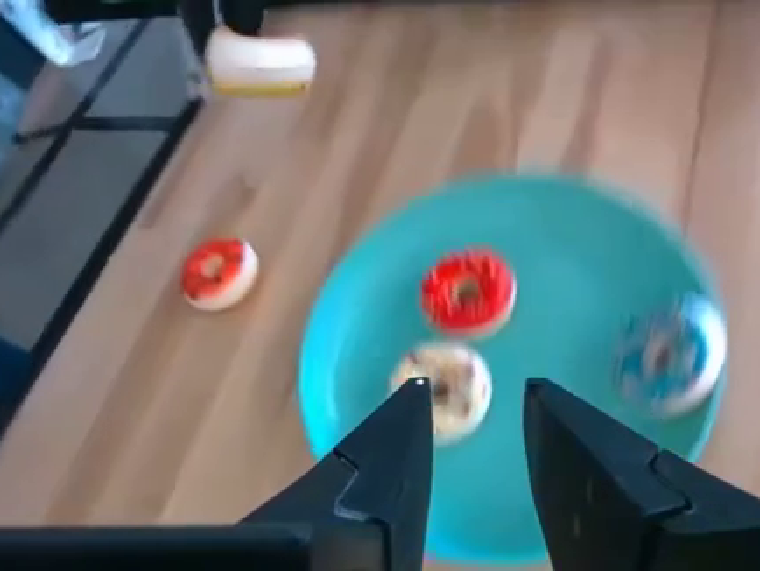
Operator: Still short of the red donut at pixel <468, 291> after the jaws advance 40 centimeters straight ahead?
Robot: no
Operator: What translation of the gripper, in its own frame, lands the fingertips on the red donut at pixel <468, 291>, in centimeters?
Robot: right by 1 centimeter, then down by 3 centimeters, then forward by 18 centimeters
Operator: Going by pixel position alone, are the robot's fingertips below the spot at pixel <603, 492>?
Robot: no
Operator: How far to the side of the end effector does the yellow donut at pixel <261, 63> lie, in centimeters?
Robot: left by 7 centimeters
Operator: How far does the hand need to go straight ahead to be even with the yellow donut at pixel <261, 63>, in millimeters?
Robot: 117 millimeters
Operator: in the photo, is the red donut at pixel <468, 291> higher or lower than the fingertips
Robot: higher
